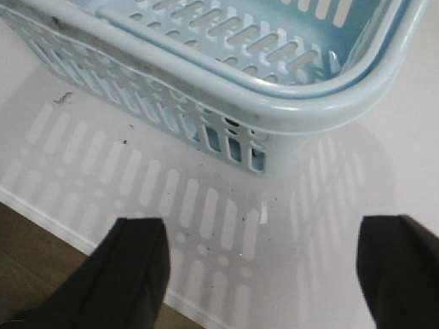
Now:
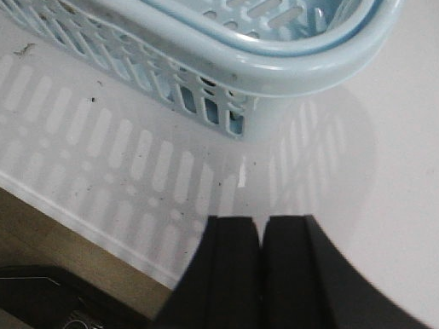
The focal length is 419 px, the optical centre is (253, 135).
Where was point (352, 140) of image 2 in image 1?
[370, 174]
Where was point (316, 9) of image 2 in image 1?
[330, 52]
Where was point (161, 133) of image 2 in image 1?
[187, 171]
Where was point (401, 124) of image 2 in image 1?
[418, 158]
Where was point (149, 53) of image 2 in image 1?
[178, 98]
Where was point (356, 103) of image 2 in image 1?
[372, 139]
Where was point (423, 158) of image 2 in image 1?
out of view
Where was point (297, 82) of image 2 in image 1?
[313, 120]
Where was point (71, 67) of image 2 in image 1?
[104, 113]
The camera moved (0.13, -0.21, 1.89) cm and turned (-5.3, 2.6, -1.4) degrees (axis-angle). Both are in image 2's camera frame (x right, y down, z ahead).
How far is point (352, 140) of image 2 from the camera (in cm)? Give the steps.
In image 1: (370, 174)
Lens distortion: small
Without the rotation = (370, 174) rotated by (5.3, -2.6, 1.4) degrees = (349, 137)
Disparity in x = 349 − 352 = -3 px, too small to triangulate
Depth ≈ 35.9 cm
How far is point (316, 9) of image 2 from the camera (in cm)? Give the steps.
In image 1: (330, 52)
Lens distortion: small
Without the rotation = (330, 52) rotated by (5.3, -2.6, 1.4) degrees = (315, 13)
Disparity in y = 13 − 9 = 4 px, too small to triangulate
Depth ≈ 39.2 cm
